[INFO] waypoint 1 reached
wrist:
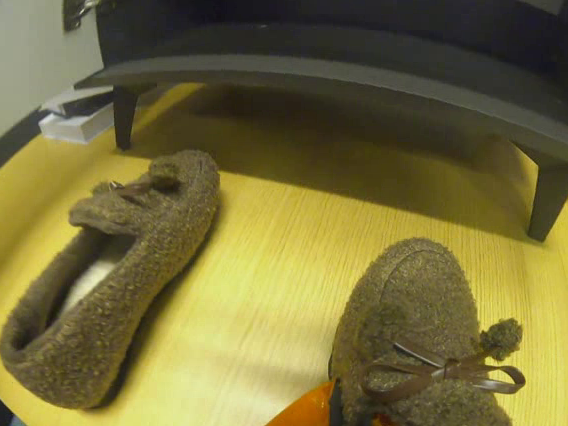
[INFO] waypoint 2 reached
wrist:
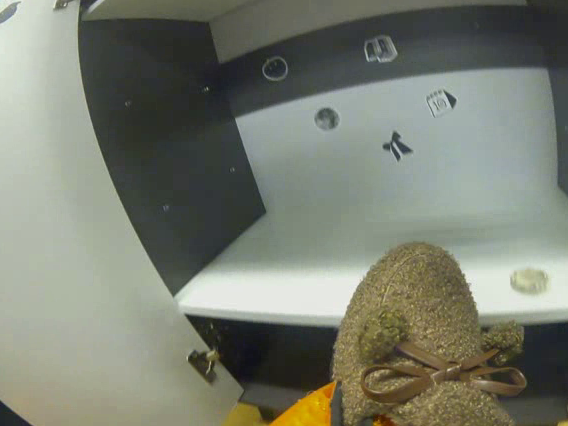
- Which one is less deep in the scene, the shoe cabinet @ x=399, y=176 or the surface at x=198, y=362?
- the surface at x=198, y=362
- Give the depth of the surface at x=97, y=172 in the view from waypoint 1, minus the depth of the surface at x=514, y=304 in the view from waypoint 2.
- 5.7 in
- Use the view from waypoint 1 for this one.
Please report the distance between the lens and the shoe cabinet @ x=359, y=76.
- 8.1 in
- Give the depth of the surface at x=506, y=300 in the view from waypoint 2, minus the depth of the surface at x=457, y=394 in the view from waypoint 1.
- 4.3 in
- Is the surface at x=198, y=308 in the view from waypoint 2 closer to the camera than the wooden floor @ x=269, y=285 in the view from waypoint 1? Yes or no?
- no
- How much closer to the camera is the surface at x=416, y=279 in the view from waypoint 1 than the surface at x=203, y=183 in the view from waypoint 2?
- 13.0 in
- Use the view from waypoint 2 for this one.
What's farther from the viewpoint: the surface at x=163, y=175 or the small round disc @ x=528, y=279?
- the surface at x=163, y=175
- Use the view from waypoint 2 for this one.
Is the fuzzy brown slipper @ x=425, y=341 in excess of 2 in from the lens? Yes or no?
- yes
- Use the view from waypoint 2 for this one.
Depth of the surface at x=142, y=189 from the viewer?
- 14.1 in
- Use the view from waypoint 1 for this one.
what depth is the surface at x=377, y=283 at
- 5.2 in
